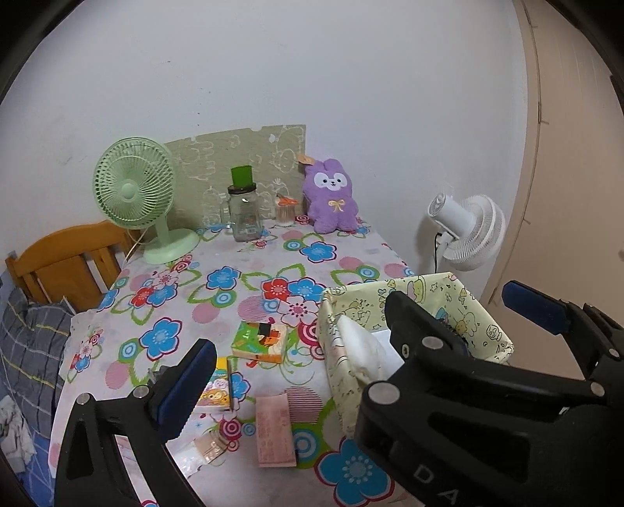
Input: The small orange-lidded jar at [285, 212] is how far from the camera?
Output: Close to 65.3cm.
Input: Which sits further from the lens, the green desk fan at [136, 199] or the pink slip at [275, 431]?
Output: The green desk fan sits farther back.
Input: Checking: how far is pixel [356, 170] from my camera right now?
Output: Estimated at 70.8cm.
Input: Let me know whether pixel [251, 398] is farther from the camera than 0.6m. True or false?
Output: False
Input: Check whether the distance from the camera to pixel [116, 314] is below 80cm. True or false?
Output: True
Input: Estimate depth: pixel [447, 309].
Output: 31.2cm.
